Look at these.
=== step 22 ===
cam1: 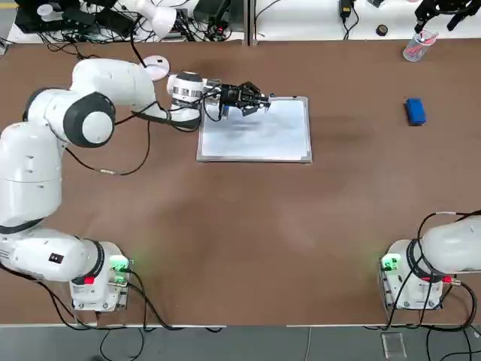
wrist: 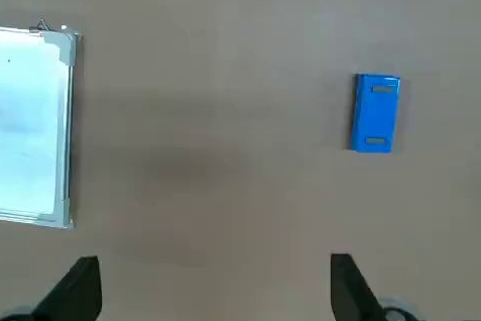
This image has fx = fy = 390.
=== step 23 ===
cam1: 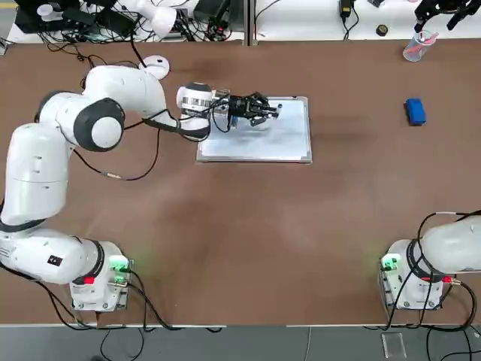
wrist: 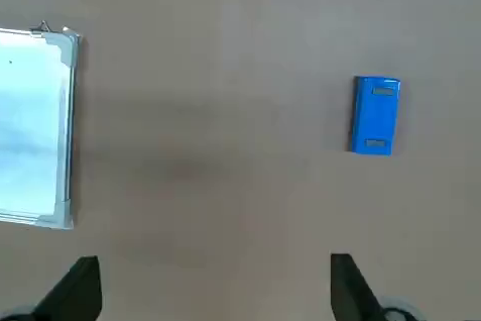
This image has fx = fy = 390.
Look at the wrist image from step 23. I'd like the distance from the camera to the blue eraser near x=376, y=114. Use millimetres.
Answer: 538 mm
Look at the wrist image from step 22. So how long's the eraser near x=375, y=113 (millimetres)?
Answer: 109 mm
